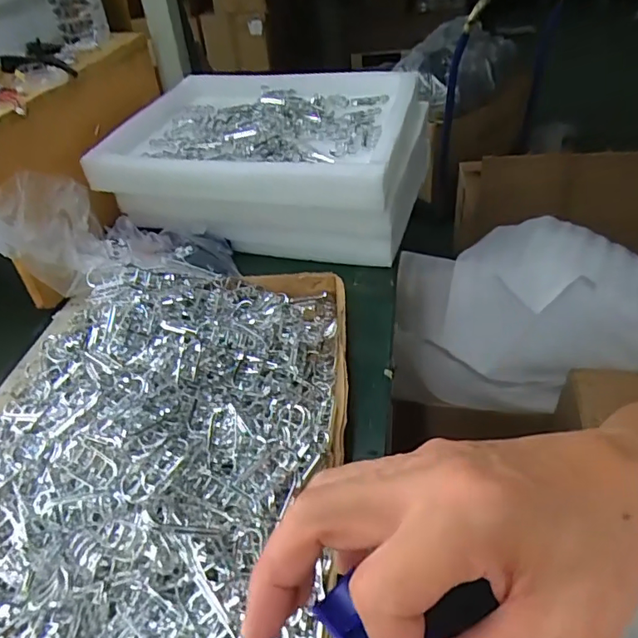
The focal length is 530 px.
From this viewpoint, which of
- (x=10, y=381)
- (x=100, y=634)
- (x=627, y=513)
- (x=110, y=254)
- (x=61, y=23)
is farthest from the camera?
(x=61, y=23)

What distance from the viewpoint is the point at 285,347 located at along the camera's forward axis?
49.9cm

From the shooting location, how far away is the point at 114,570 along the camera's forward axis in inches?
12.19

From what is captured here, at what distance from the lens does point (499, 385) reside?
89.9cm

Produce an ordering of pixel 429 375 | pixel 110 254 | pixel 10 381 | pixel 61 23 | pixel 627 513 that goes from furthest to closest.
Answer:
pixel 429 375 > pixel 61 23 > pixel 110 254 > pixel 10 381 > pixel 627 513

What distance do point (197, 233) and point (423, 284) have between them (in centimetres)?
67.4

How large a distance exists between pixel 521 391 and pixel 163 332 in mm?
647

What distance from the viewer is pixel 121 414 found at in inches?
15.00

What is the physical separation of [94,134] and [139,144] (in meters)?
0.059

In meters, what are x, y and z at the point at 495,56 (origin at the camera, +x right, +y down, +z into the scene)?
(0.712, -1.060, 2.133)

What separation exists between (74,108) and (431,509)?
62.6cm

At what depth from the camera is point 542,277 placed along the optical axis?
41.00 inches

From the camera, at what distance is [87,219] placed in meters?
0.631

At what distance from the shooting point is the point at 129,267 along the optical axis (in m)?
0.552

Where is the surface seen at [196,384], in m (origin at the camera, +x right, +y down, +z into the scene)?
(-0.099, 0.052, 0.426)

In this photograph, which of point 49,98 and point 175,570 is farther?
point 49,98

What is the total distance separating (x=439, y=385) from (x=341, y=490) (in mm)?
762

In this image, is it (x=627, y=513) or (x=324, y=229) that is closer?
(x=627, y=513)

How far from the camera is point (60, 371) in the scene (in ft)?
1.521

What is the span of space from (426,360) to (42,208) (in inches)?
25.02

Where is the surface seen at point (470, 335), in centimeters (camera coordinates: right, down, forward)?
(25.8, 2.8, 90.0)

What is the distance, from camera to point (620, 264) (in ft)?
3.628
